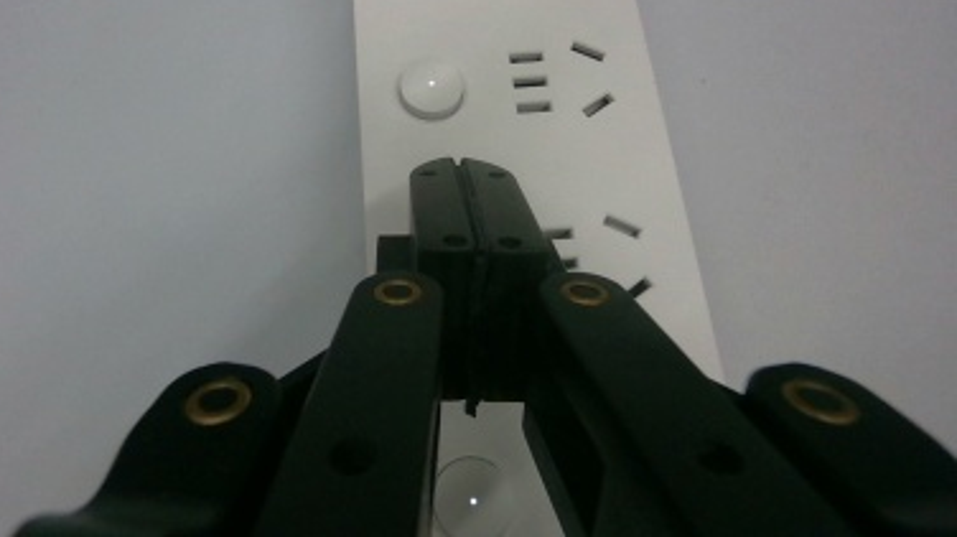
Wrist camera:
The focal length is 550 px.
Could a parallel gripper set to 1 in close around the round button at (431, 82)?
Yes

How far is the power strip from me, looking through this camera? Roughly is fine.
Roughly 5 in.

How far back from the lens is the round button at (431, 82)? Roughly is fine.
5 in.

